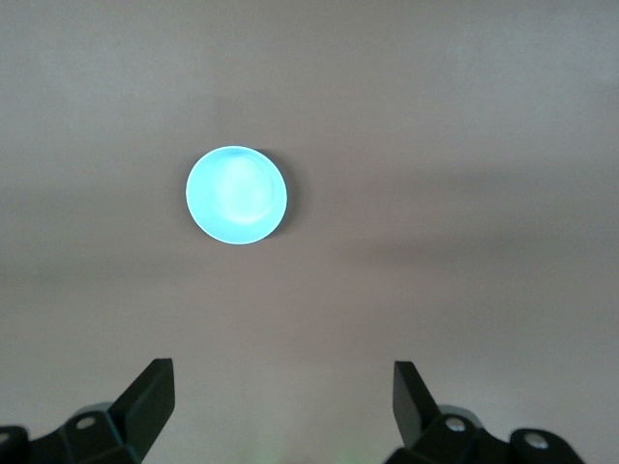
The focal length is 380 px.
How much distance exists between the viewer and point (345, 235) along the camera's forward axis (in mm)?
514

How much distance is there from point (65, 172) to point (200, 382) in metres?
0.36

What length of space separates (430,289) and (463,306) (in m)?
0.06

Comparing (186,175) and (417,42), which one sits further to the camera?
(186,175)

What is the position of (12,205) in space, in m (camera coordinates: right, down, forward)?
(-0.397, -0.037, 0.490)

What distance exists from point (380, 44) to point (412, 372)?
0.41 meters

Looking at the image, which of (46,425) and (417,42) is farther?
(46,425)

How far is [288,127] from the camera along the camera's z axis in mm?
470

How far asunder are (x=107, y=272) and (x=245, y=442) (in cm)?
35.6

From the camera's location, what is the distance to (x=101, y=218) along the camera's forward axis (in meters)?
0.50

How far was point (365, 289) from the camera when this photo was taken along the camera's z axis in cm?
53.8

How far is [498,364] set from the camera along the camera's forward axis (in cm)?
58.1

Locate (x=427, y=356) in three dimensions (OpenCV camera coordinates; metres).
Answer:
(0.179, 0.189, 0.574)

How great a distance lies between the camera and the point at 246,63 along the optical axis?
1.463ft

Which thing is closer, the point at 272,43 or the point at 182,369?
the point at 272,43

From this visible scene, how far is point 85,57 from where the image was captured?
44.0 cm

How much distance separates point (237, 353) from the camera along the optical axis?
566mm

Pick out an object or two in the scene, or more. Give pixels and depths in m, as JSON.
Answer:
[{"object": "blue bowl", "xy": [236, 194], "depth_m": 0.490}]
